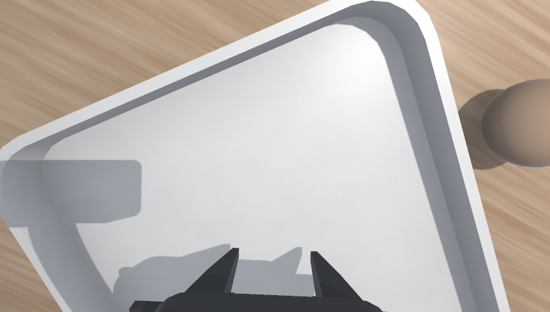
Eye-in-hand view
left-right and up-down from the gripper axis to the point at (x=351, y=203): 5 cm right; 3 cm up.
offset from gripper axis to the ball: 12 cm right; 8 cm up.
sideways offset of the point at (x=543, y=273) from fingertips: 19 cm right.
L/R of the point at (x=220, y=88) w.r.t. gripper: Left.
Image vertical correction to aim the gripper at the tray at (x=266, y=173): Up.
